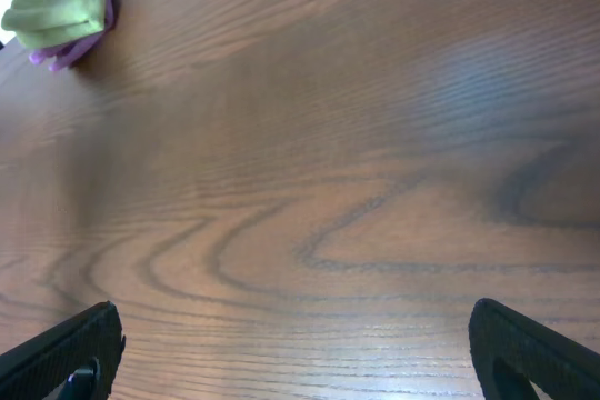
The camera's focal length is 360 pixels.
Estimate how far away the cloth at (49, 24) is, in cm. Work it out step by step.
Real size ≈ 14.7 cm
Edges: (1, 24), (105, 24)
Size in pixels = 105 - 1 = 104 px
Distance from the camera = focal length * real size / size in pixels = 360 * 14.7 / 104 = 50.9 cm
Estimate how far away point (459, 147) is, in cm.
23.6
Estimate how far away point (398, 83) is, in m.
0.27
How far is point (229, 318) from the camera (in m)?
0.30
